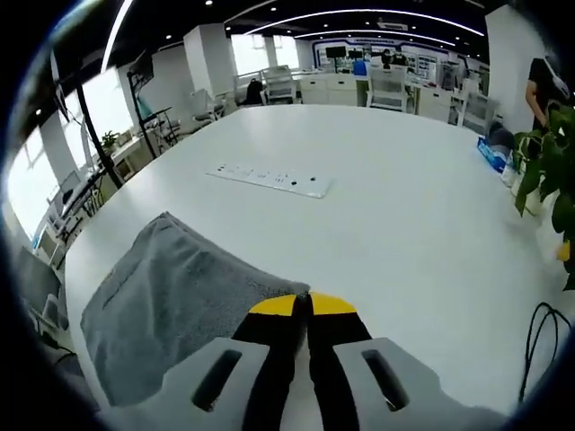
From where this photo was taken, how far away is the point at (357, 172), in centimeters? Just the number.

33.2

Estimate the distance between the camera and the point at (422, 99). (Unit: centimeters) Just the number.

160.6

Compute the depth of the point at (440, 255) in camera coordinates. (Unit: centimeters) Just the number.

18.6

